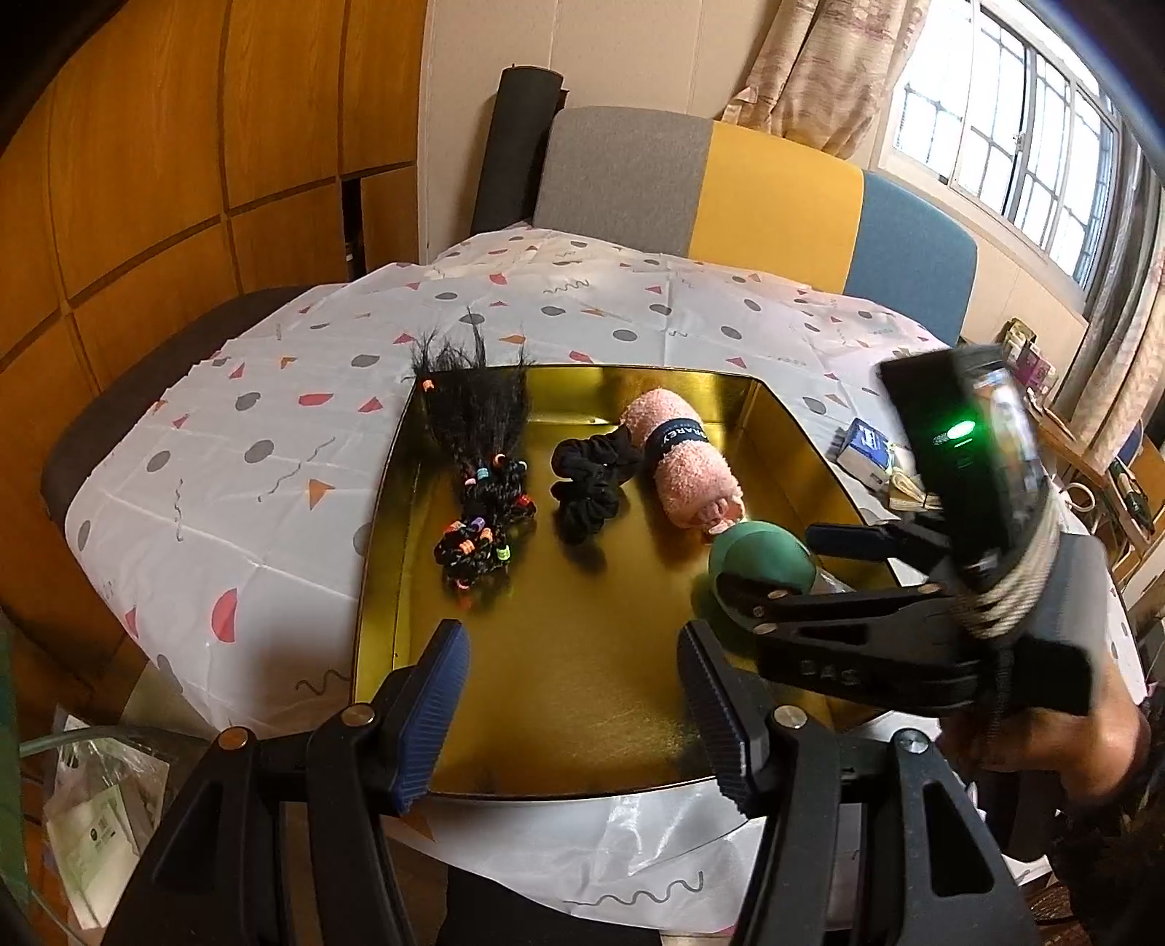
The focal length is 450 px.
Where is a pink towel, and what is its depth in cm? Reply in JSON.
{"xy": [697, 487], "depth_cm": 25.2}
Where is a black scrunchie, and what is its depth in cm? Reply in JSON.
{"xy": [596, 464], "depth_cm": 25.4}
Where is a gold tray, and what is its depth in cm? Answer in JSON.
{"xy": [572, 701], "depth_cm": 20.7}
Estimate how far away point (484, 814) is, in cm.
16.7
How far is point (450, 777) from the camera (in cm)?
17.4
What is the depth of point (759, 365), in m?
0.482
